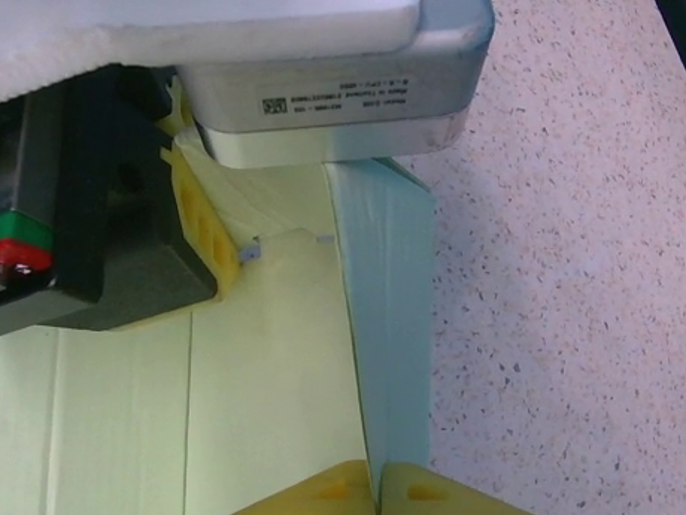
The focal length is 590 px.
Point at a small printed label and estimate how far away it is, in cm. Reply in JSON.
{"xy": [328, 97], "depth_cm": 7.7}
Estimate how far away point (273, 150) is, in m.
0.088
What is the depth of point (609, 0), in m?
0.381
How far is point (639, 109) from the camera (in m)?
0.370
